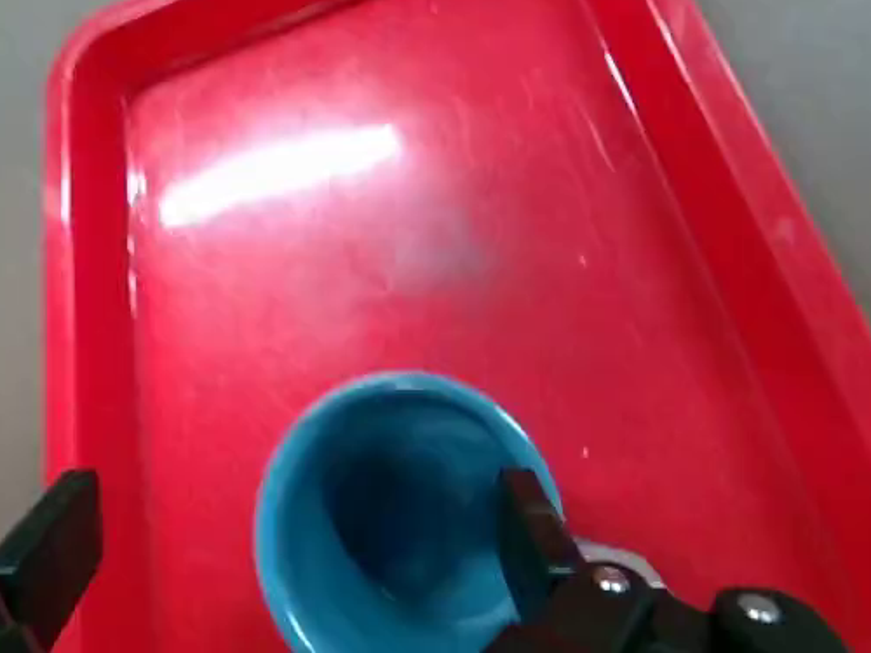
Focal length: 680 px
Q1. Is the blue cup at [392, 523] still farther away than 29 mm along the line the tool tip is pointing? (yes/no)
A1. yes

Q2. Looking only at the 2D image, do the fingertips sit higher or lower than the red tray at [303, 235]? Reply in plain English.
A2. The fingertips are lower in the 2D image.

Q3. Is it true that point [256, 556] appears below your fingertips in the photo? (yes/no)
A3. Yes.

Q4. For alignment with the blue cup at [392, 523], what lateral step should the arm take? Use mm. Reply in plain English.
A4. Lining my fingers up with the blue cup at [392, 523] takes a sideways move of 25 mm right.

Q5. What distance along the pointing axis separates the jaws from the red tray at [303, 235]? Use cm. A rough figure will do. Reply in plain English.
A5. Ignoring sideways offset, the red tray at [303, 235] is ahead of the fingertips along the gripper's axis by 13 cm.

